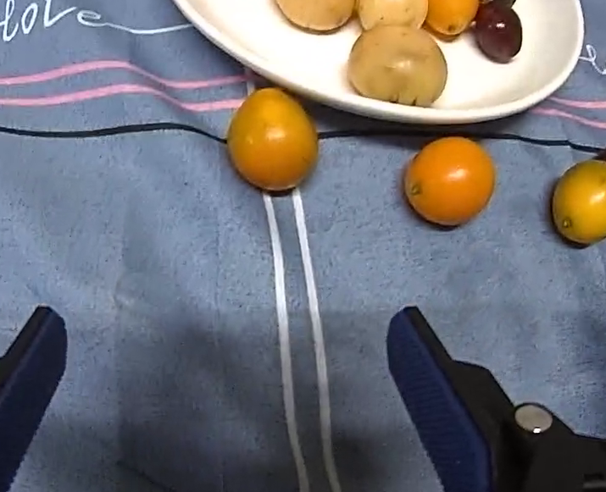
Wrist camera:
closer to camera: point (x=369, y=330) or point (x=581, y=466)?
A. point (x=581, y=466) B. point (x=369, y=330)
A

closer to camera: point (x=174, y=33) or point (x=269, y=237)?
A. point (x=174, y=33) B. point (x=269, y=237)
B

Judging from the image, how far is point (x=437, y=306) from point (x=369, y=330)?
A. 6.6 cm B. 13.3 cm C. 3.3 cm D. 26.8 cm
C

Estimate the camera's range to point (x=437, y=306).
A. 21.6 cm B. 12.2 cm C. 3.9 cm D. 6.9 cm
A

